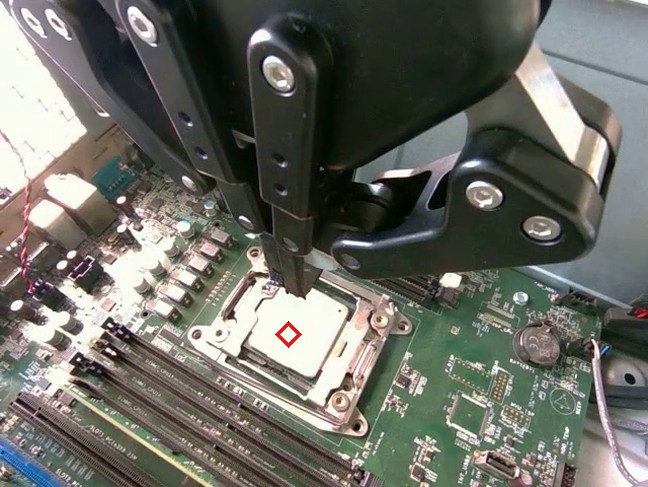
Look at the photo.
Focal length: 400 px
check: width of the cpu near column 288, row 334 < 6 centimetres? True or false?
true

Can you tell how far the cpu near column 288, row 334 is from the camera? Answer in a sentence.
It's about 20.4 centimetres away.

